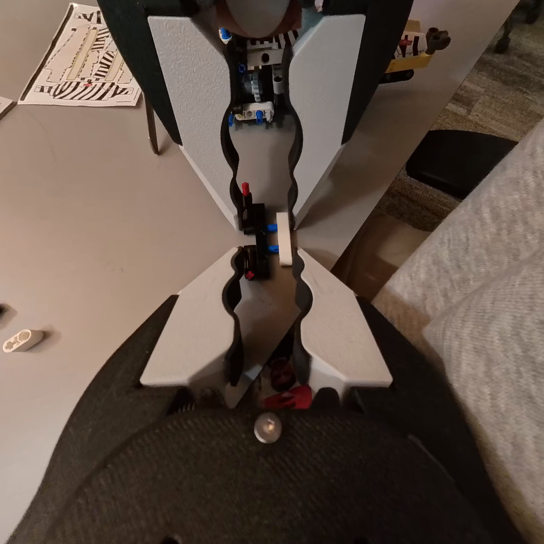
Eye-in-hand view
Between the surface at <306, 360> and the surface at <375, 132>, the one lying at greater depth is the surface at <375, 132>.
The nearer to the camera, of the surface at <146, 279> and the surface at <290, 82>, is the surface at <290, 82>.
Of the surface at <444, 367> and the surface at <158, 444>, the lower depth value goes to the surface at <158, 444>.
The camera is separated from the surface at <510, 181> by 9.5 centimetres.
